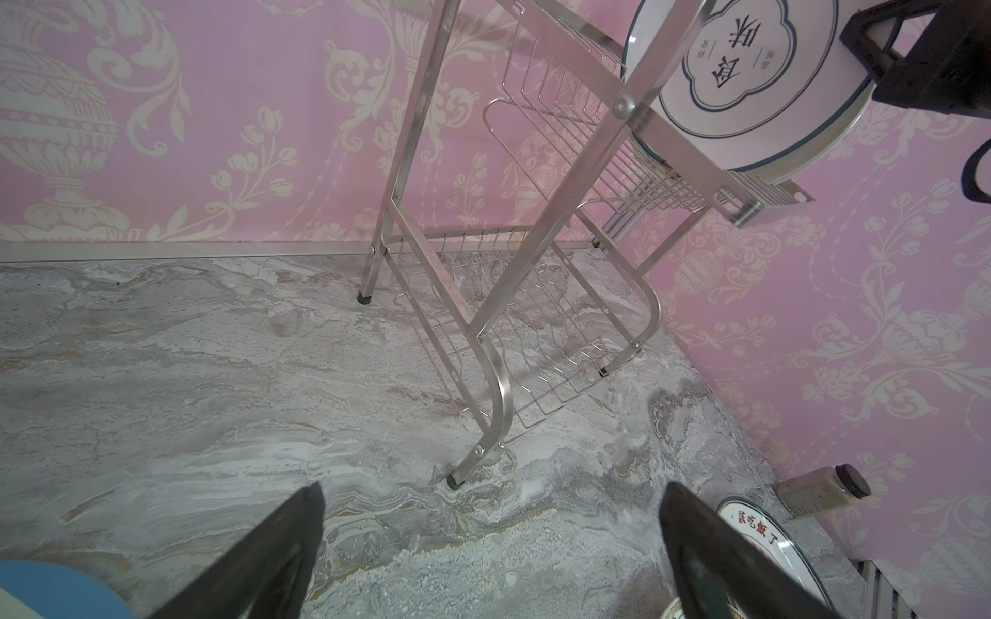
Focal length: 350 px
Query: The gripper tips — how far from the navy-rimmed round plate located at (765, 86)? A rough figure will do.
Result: about 406mm
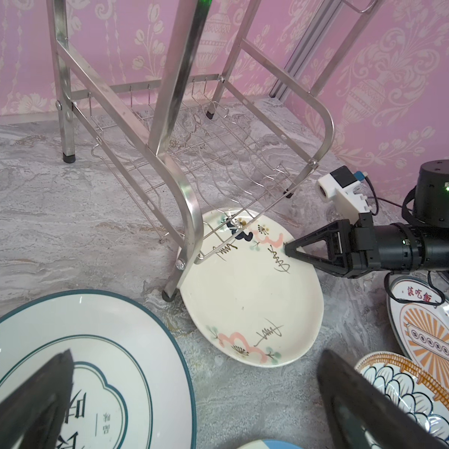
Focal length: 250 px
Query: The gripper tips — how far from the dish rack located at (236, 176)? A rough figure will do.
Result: about 401mm
